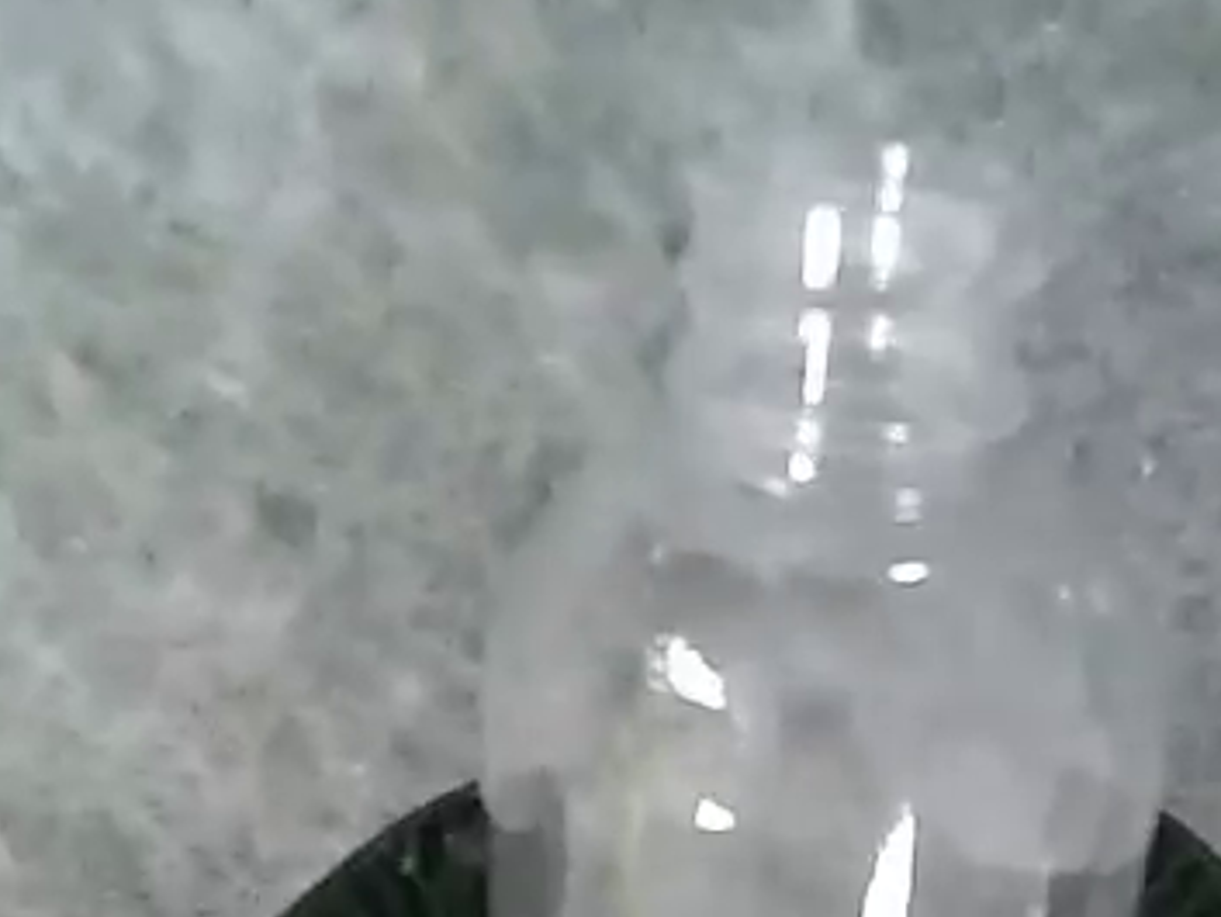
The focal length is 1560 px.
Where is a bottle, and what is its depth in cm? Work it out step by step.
Location: (824, 683)
Opposite edges: (485, 771), (1157, 771)
Span in the image = 1157 - 485 = 672 px
True span ~ 5.5 cm
Depth = focal length * true span / span in the image = 1560 * 5.5 / 672 = 12.8 cm
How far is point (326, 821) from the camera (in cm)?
13.7
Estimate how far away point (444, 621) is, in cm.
12.9
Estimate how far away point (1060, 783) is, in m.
0.123
